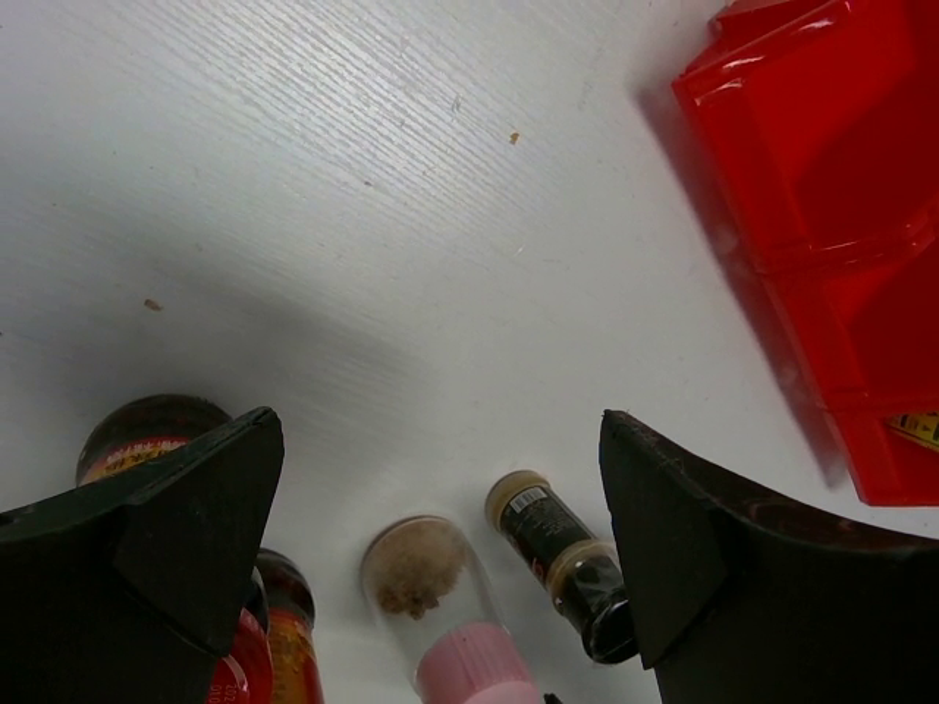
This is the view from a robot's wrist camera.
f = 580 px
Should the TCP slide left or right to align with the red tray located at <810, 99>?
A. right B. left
A.
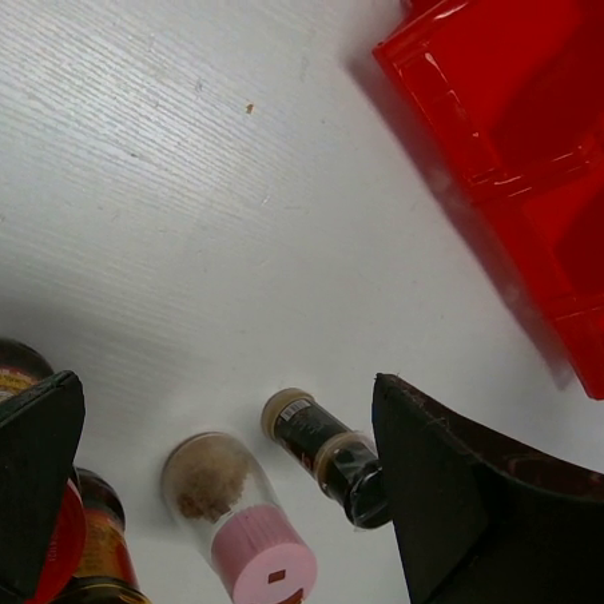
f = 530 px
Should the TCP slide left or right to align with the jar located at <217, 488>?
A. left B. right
A.
